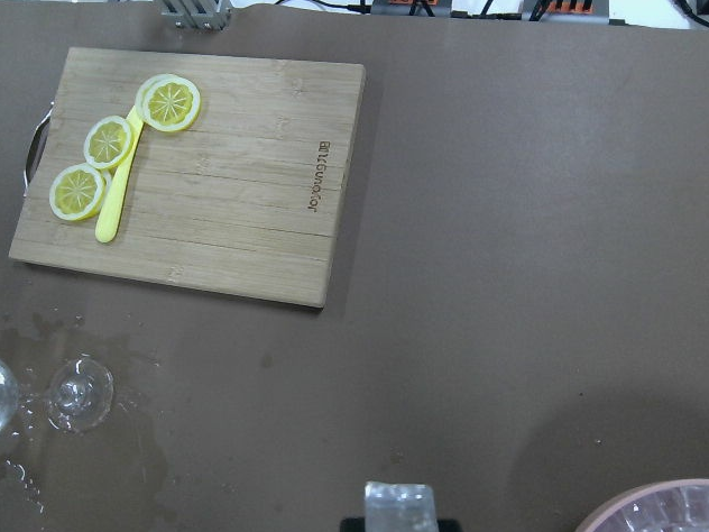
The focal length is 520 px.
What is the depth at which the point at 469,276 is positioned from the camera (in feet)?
1.513

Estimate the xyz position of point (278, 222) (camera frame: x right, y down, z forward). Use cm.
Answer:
(-7.1, -4.0, 48.5)

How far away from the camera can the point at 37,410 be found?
1.644 feet

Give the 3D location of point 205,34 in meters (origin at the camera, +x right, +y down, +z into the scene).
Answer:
(-0.158, -0.247, 0.553)

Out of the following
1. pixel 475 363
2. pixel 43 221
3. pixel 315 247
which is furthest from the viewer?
pixel 43 221

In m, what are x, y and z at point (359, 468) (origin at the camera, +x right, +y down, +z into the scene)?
(0.004, 0.173, 0.443)

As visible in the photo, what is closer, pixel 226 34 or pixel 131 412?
pixel 131 412

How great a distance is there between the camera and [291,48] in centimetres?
53.6

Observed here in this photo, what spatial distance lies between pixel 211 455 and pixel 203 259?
0.583 ft

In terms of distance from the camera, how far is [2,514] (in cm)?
48.4

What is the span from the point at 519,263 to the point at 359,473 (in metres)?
0.228

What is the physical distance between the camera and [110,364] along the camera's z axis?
1.638 ft

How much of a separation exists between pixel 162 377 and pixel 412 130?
1.094ft

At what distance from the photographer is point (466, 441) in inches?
17.06

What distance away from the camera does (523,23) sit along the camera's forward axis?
0.503 metres

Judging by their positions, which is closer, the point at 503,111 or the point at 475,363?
the point at 475,363

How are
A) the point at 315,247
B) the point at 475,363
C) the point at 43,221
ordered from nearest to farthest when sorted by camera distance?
the point at 475,363
the point at 315,247
the point at 43,221

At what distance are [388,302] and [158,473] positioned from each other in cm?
25.9

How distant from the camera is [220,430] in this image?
0.469m

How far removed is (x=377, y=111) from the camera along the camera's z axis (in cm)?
50.9

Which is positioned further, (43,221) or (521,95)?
(43,221)

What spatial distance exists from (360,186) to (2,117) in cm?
42.1

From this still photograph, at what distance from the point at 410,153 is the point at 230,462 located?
1.076 ft
